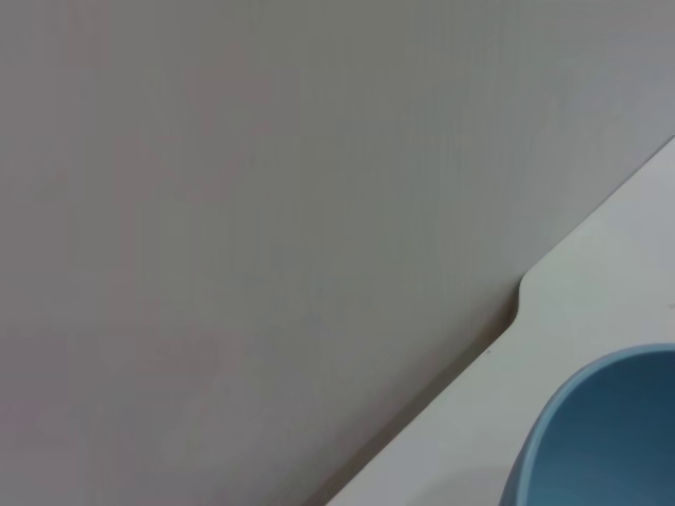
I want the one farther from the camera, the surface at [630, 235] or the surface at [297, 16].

surface at [630, 235]

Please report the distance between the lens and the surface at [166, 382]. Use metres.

0.294

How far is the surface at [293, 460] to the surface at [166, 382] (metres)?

0.131

